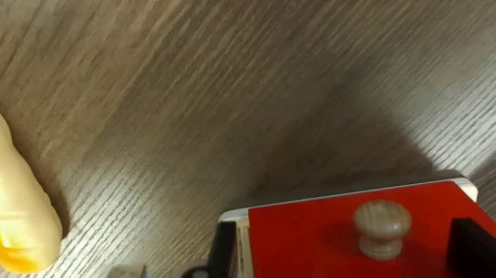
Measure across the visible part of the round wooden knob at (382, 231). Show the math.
Real span ≈ 2.5 cm
Opposite edges: (382, 200), (382, 260)
Apparent span = 260 - 200 = 60 px
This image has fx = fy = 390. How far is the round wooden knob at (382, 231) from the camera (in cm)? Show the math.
Depth = focal length × real span / apparent span = 390 × 2.5 / 60 = 16.2 cm
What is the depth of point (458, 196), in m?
0.198
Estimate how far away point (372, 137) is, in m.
0.205
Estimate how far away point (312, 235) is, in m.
0.179
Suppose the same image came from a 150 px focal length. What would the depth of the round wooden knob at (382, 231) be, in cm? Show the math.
Depth = focal length × real span / apparent span = 150 × 2.5 / 60 = 6.2 cm
